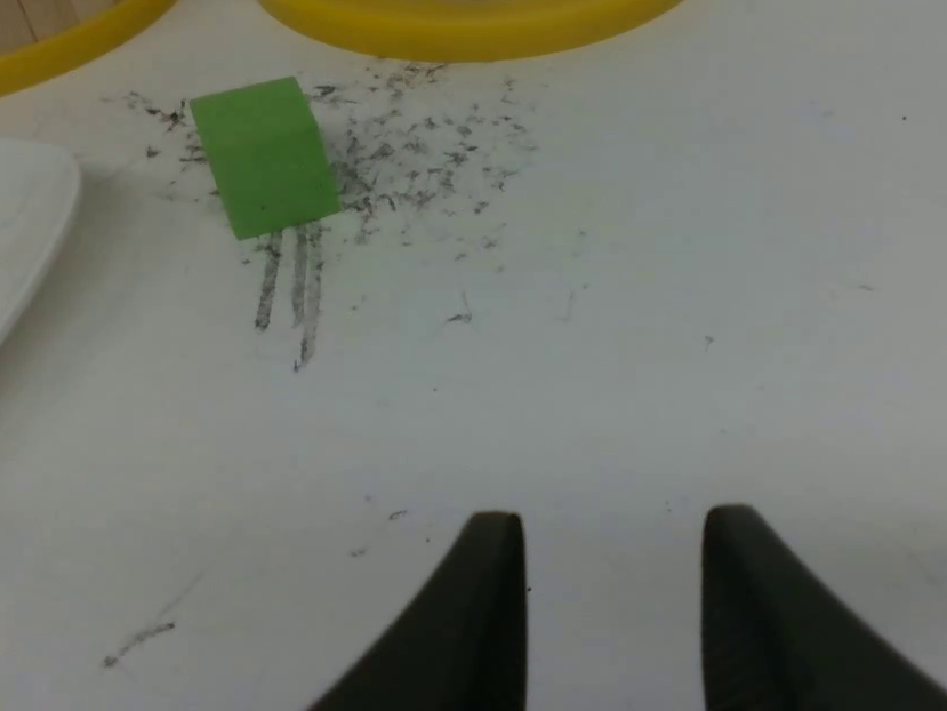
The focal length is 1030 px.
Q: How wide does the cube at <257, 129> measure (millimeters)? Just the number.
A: 35
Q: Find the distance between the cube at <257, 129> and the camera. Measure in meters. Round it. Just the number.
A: 0.32
